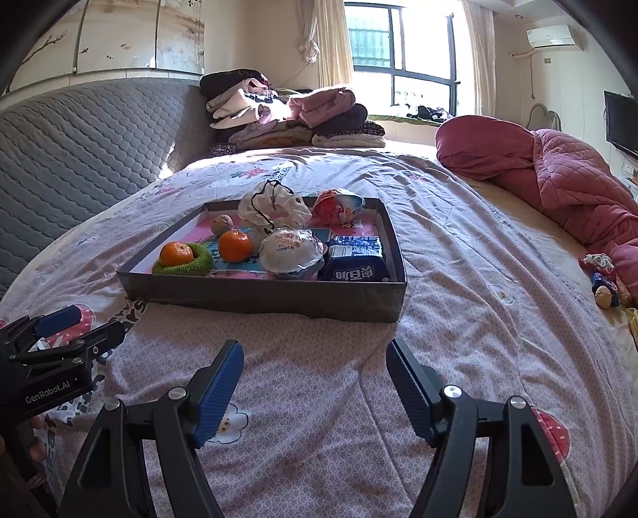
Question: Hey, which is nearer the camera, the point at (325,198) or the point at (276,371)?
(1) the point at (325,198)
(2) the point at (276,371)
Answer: (2) the point at (276,371)

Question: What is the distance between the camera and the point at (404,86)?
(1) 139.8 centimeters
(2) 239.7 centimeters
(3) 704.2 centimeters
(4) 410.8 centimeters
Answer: (2) 239.7 centimeters

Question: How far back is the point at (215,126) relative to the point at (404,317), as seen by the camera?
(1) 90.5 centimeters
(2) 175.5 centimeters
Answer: (1) 90.5 centimeters

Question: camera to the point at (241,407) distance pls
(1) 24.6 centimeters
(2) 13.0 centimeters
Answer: (2) 13.0 centimeters

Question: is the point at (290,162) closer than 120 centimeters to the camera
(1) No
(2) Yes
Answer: (2) Yes

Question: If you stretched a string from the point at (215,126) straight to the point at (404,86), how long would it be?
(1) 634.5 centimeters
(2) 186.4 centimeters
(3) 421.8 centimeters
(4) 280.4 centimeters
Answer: (4) 280.4 centimeters

